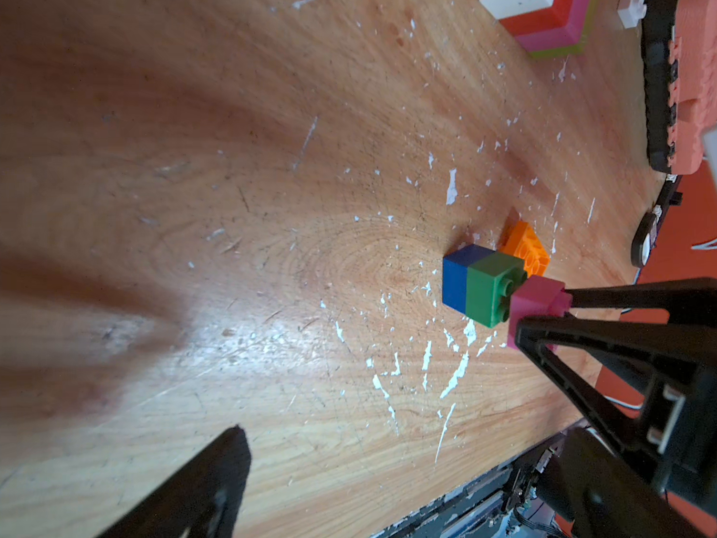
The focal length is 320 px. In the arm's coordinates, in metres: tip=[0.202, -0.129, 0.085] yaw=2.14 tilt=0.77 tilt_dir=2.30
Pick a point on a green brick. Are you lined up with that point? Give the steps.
Green brick: pixel (498, 273)
Spot straight below the gripper: (294, 340)
Offset right in the image ≈ 0.102 m
Offset up in the image ≈ 0.012 m
Image right, in the arm's axes = (cos(yaw), sin(yaw)) = (cos(2.14), sin(2.14)) = (-0.539, 0.842)
Image up, in the arm's axes = (-sin(yaw), cos(yaw)) = (-0.842, -0.539)
Move = offset right * image right + offset up * image up = 0.102 * (-0.539, 0.842) + 0.012 * (-0.842, -0.539) = (-0.065, 0.079) m
New position = tip + move = (0.202, -0.129) + (-0.065, 0.079) = (0.137, -0.050) m
Distance to move = sqrt((-0.065)^2 + 0.079^2) = 0.102 m
Lined up (within 0.02 m)? 0.102 >= 0.02, so no
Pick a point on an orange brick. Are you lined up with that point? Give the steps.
Orange brick: pixel (524, 245)
Spot straight below the gripper: (294, 340)
Offset right in the image ≈ 0.178 m
Offset up in the image ≈ 0.005 m
Image right, in the arm's axes = (cos(yaw), sin(yaw)) = (cos(2.14), sin(2.14)) = (-0.539, 0.842)
Image up, in the arm's axes = (-sin(yaw), cos(yaw)) = (-0.842, -0.539)
Move = offset right * image right + offset up * image up = 0.178 * (-0.539, 0.842) + 0.005 * (-0.842, -0.539) = (-0.100, 0.147) m
New position = tip + move = (0.202, -0.129) + (-0.100, 0.147) = (0.102, 0.018) m
Distance to move = sqrt((-0.100)^2 + 0.147^2) = 0.178 m
Lined up (within 0.02 m)? 0.178 >= 0.02, so no
